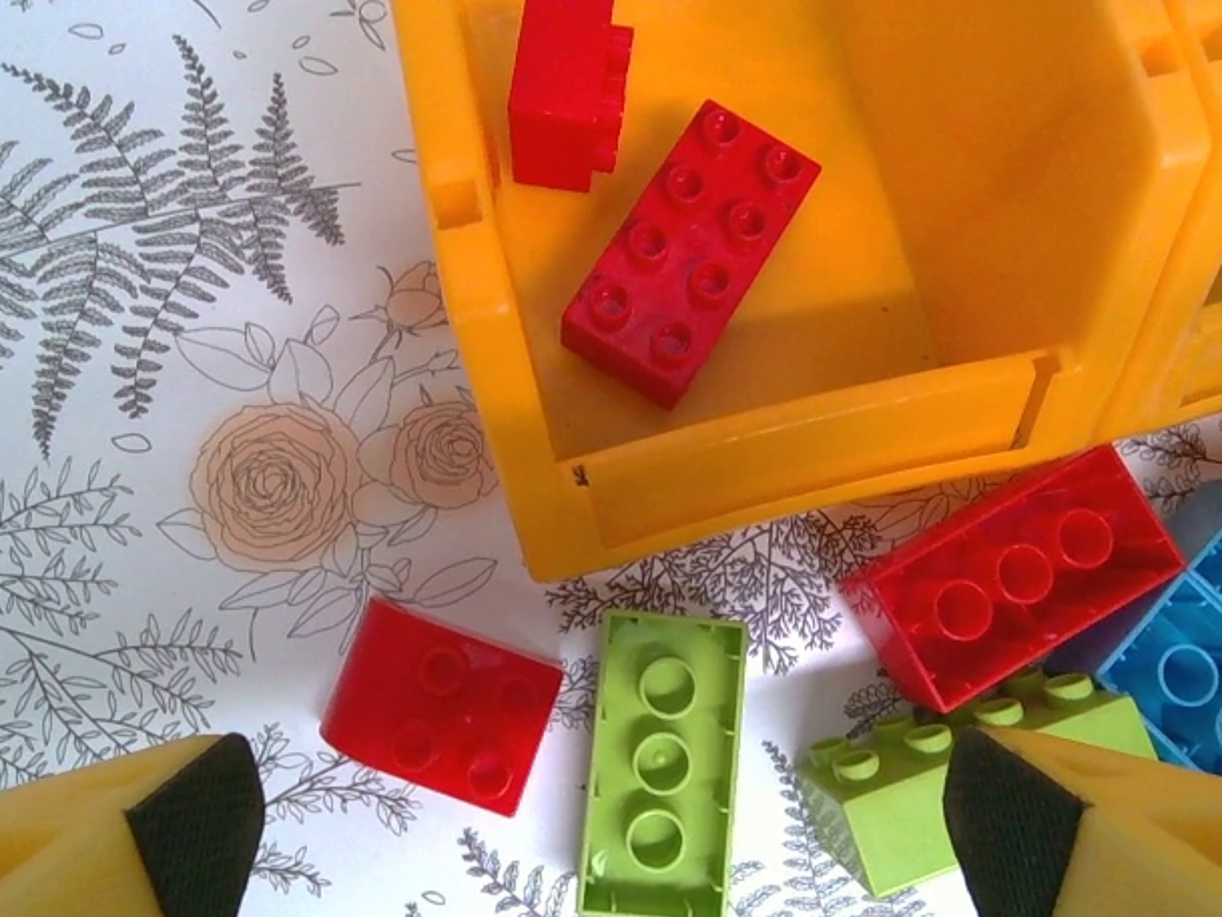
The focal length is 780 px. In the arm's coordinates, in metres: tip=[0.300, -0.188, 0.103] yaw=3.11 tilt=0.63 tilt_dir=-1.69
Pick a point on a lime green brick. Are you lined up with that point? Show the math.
Lime green brick: pixel (671, 683)
Spot straight below the gripper: (576, 699)
Gap right in the image: about 0.021 m
Gap up in the image: about 0.005 m
Image right, in the arm's axes = (cos(yaw), sin(yaw)) = (cos(3.11), sin(3.11)) = (-1.000, 0.032)
Image up, in the arm's axes = (-sin(yaw), cos(yaw)) = (-0.032, -1.000)
Move = gap right * image right + gap up * image up = 0.021 * (-1.000, 0.032) + 0.005 * (-0.032, -1.000) = (-0.021, -0.004) m
Target = tip + move = (0.300, -0.188) + (-0.021, -0.004) = (0.279, -0.192) m
Distance to move = sqrt((-0.021)^2 + (-0.004)^2) = 0.021 m
Lined up (within 0.02 m)? 0.021 >= 0.02, so no
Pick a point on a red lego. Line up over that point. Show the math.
Red lego: pixel (434, 707)
Spot straight below the gripper: (576, 699)
Gap right in the image: about -0.029 m
Gap up in the image: about 0.001 m
Image right, in the arm's axes = (cos(yaw), sin(yaw)) = (cos(3.11), sin(3.11)) = (-1.000, 0.032)
Image up, in the arm's axes = (-sin(yaw), cos(yaw)) = (-0.032, -1.000)
Move = gap right * image right + gap up * image up = -0.029 * (-1.000, 0.032) + 0.001 * (-0.032, -1.000) = (0.029, -0.002) m
Target = tip + move = (0.300, -0.188) + (0.029, -0.002) = (0.329, -0.190) m
Distance to move = sqrt(0.029^2 + (-0.002)^2) = 0.029 m
Already lined up (within 0.02 m)? 0.029 >= 0.02, so no
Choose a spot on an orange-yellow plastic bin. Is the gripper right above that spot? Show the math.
Orange-yellow plastic bin: pixel (944, 322)
Spot straight below the gripper: (576, 699)
Gap right in the image: about 0.090 m
Gap up in the image: about 0.088 m
Image right, in the arm's axes = (cos(yaw), sin(yaw)) = (cos(3.11), sin(3.11)) = (-1.000, 0.032)
Image up, in the arm's axes = (-sin(yaw), cos(yaw)) = (-0.032, -1.000)
Move = gap right * image right + gap up * image up = 0.090 * (-1.000, 0.032) + 0.088 * (-0.032, -1.000) = (-0.093, -0.085) m
Target = tip + move = (0.300, -0.188) + (-0.093, -0.085) = (0.207, -0.273) m
Distance to move = sqrt((-0.093)^2 + (-0.085)^2) = 0.126 m
Lined up (within 0.02 m)? 0.126 >= 0.02, so no
